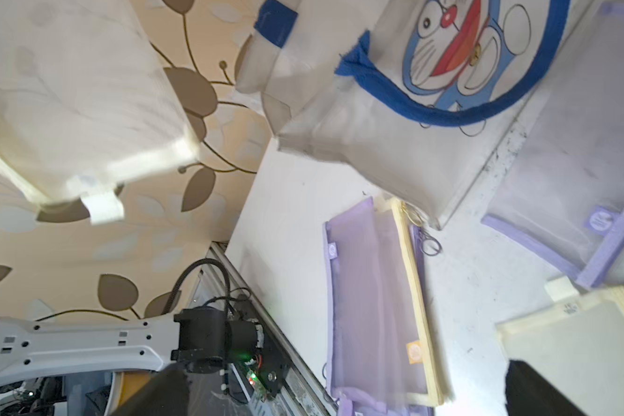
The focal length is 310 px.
Is the upright canvas bag at (x=370, y=132) positioned less than 40 cm from the arm's fingertips? Write 1 for yes and 0 for no. 1
